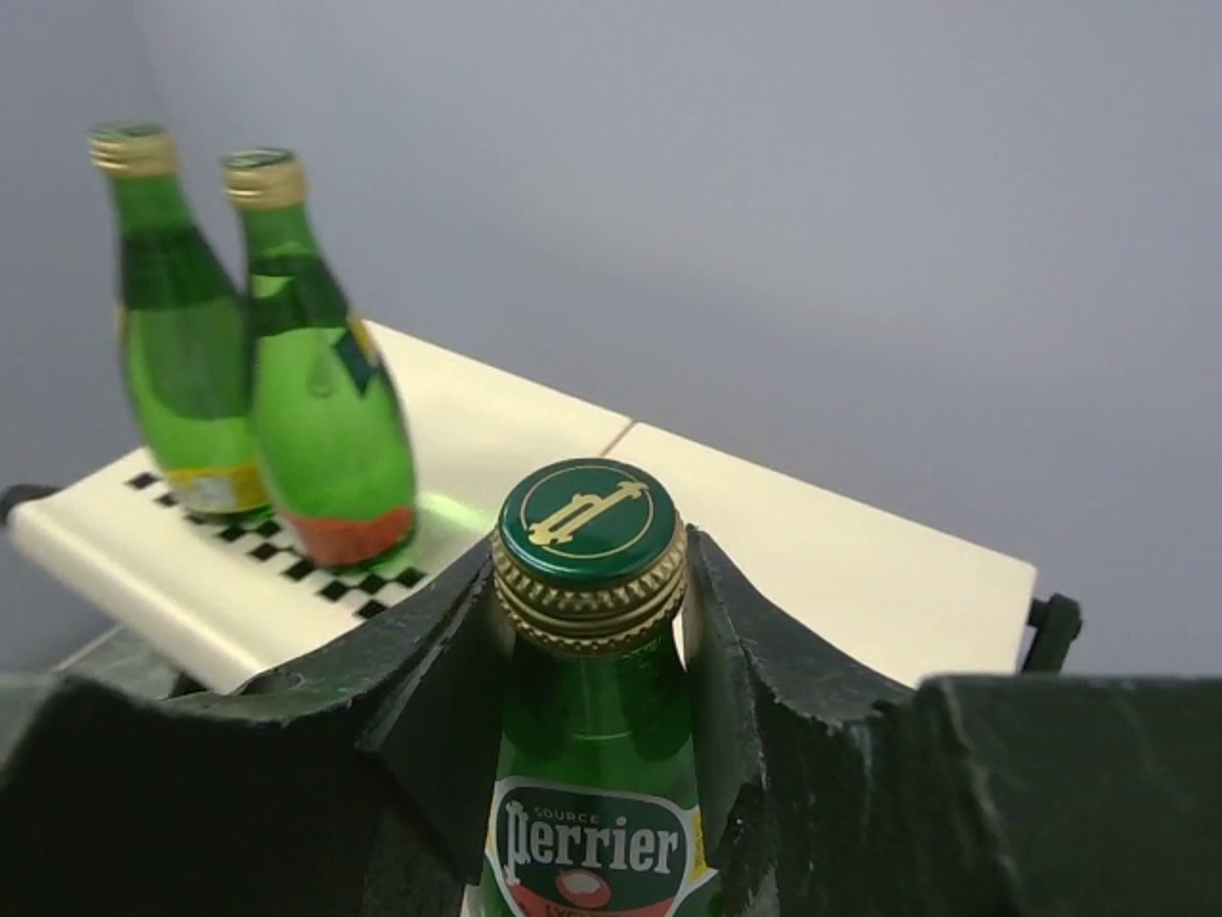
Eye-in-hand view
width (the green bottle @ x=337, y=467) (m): 0.047
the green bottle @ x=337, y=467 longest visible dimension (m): 0.179
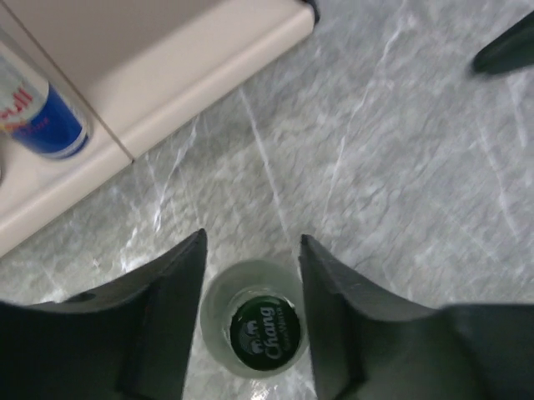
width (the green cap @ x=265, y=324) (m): 0.026
